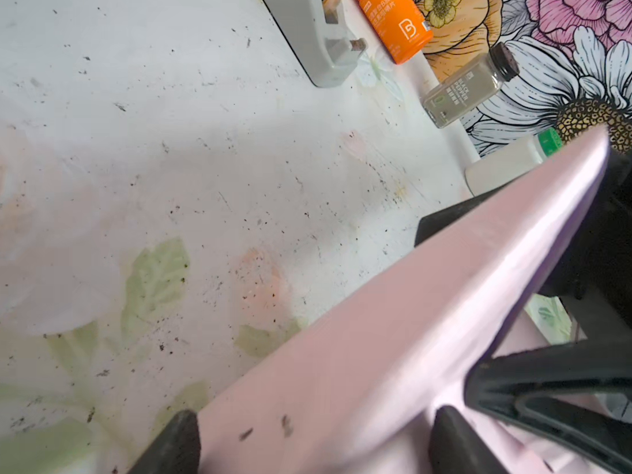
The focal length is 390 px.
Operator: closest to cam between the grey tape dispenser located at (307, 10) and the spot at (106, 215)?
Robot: the spot at (106, 215)
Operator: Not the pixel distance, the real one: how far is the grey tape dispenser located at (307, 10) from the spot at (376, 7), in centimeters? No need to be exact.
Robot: About 17 centimeters, straight-line.
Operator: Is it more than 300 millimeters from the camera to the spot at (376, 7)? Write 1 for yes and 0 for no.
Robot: 1
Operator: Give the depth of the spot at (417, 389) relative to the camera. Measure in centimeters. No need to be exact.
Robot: Maybe 9 centimeters.
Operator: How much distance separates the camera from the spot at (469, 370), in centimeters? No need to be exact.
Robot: Approximately 11 centimeters.
